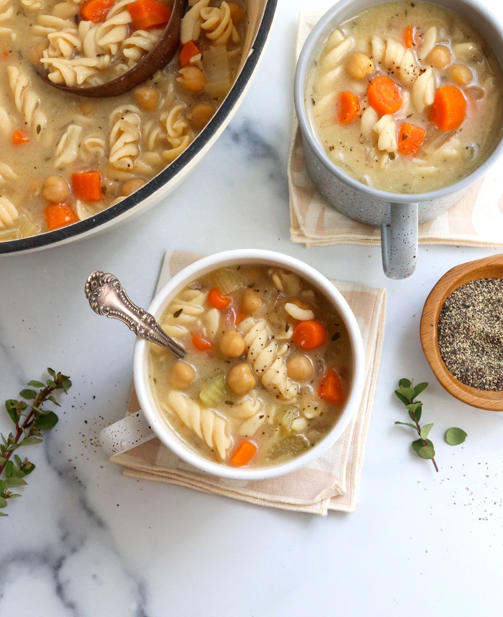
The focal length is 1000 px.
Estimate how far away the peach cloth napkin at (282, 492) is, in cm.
51.5
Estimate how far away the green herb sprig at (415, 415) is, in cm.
51.7
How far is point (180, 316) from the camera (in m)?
0.48
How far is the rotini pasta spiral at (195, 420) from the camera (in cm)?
46.9
